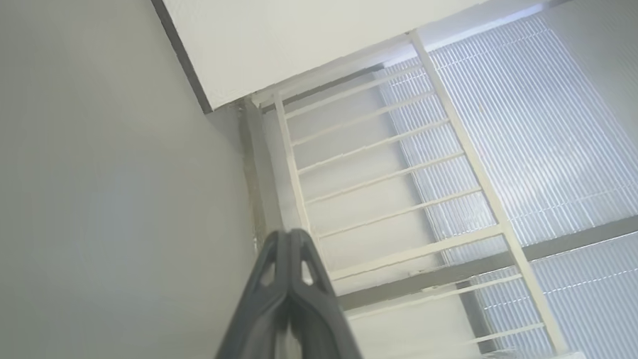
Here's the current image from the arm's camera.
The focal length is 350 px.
camera range to point (x=272, y=181): 1.55 m
far object point (x=492, y=152) vs point (x=147, y=318): Point (x=492, y=152)
depth at point (x=390, y=145): 1.52 m
